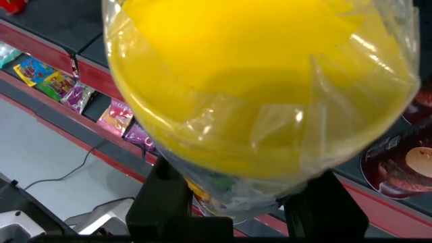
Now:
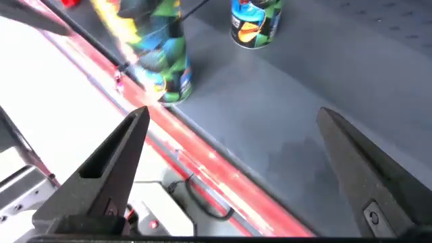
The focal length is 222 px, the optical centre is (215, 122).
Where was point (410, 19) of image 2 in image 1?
out of view
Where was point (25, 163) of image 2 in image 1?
out of view
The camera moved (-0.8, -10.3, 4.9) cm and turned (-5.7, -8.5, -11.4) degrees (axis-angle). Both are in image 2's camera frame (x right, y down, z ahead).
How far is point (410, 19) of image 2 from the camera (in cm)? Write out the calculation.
Match in image 1: out of view, so can't triangulate
Depth: about 30.0 cm
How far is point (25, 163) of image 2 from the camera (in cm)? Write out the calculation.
Match in image 1: out of view, so can't triangulate
Depth: about 39.3 cm
